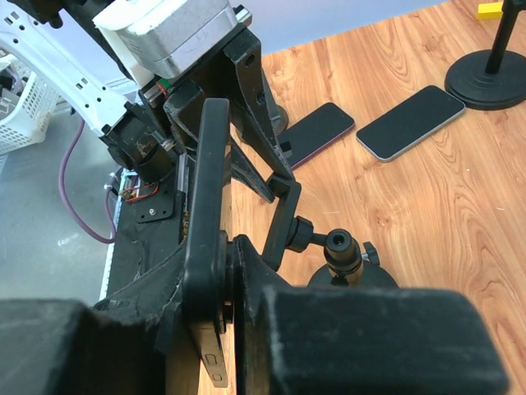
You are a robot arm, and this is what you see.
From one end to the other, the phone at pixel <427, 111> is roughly 14.8 cm.
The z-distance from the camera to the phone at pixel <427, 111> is 52.0 cm.
